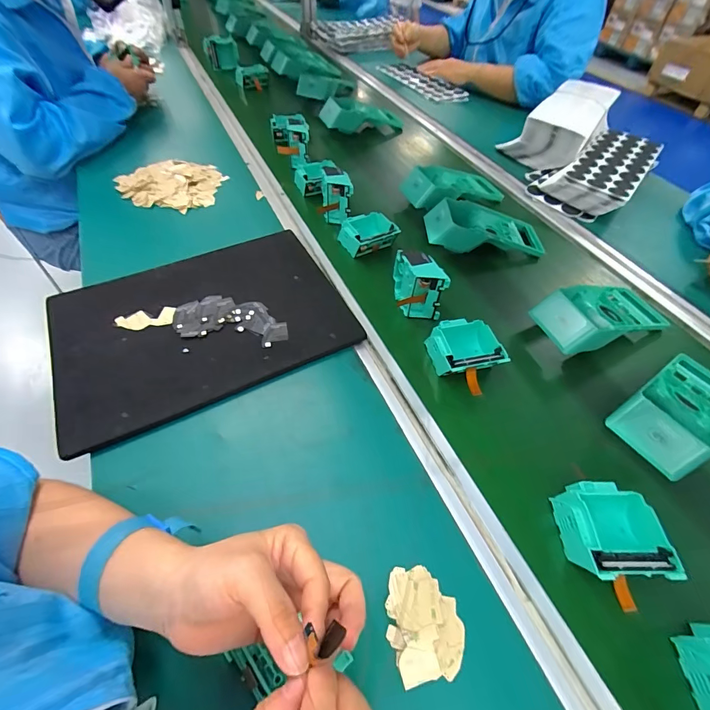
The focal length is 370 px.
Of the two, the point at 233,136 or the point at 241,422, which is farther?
the point at 233,136

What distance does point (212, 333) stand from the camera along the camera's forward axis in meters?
0.456

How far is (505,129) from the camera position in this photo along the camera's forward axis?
1.059 m

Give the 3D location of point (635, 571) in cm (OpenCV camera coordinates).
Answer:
(22.7, 17.5, 29.9)

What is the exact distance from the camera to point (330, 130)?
0.868 meters

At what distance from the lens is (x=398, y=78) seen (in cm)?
117.7

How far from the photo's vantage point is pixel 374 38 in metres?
1.299

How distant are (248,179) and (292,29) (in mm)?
1208

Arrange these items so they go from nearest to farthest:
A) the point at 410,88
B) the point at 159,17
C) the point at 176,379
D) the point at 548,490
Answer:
1. the point at 548,490
2. the point at 176,379
3. the point at 410,88
4. the point at 159,17

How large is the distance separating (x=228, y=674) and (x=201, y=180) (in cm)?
70.6

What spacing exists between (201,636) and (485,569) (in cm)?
23.1

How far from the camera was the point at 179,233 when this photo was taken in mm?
845

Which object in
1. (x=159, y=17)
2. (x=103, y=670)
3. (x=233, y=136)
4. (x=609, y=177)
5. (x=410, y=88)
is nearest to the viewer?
(x=103, y=670)

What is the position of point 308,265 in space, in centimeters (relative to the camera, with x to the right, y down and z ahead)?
(-6.8, -13.2, 54.1)

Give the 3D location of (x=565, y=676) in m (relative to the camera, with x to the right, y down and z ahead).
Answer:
(0.158, 0.241, 0.277)

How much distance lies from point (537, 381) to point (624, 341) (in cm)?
15.5

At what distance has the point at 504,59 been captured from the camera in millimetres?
1011

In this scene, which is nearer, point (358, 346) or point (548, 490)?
point (548, 490)

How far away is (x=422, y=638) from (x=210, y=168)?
80.1 centimetres

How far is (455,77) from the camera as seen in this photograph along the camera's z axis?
1.051m

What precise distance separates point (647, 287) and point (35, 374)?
5.697 ft

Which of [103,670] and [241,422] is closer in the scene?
[103,670]

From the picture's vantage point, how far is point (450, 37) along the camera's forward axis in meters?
1.182
